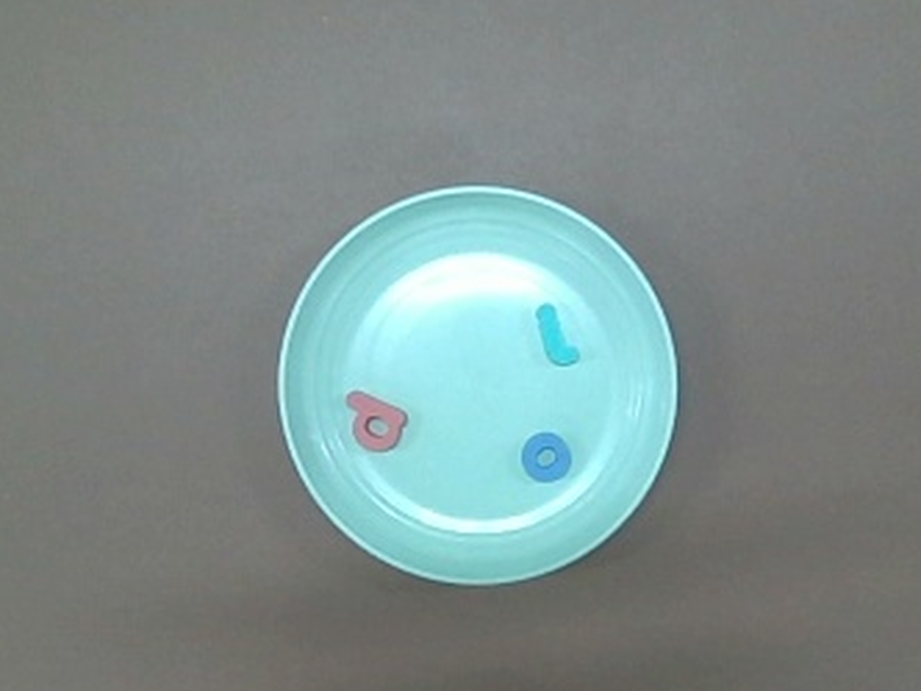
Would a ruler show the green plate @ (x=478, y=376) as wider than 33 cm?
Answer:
No.
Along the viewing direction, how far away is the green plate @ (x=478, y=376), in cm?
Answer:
55.1
